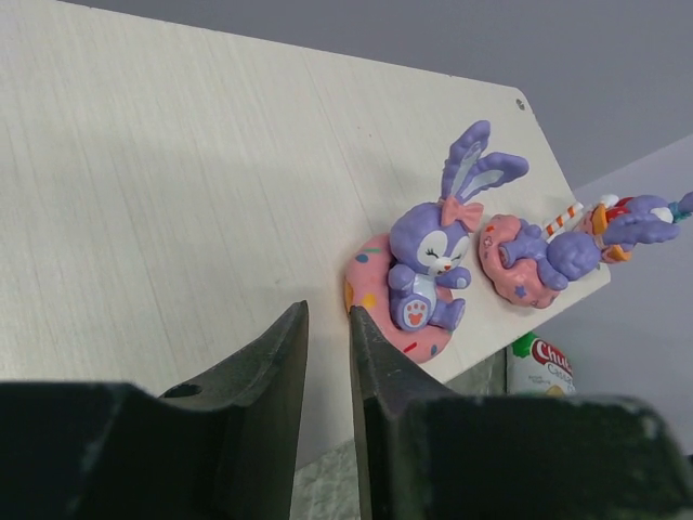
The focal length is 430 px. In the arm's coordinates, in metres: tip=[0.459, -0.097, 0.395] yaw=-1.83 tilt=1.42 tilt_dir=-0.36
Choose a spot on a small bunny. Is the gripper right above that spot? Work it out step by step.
Small bunny: pixel (429, 238)
Going straight down, the gripper lands at: (289, 335)
Error right in the picture ≈ 0.036 m
Error up in the picture ≈ 0.035 m
Picture right, in the arm's axes = (cos(yaw), sin(yaw)) = (cos(-1.83), sin(-1.83)) = (-0.256, -0.967)
Picture up, in the arm's axes = (-sin(yaw), cos(yaw)) = (0.967, -0.256)
Move = error right · picture right + error up · picture up = 0.036 · (-0.256, -0.967) + 0.035 · (0.967, -0.256) = (0.025, -0.044) m
Target = tip + move = (0.459, -0.097) + (0.025, -0.044) = (0.484, -0.141) m
Distance to move = √(0.025² + (-0.044)²) = 0.051 m
Lined up (within 0.02 m)? 0.051 ≥ 0.02, so no
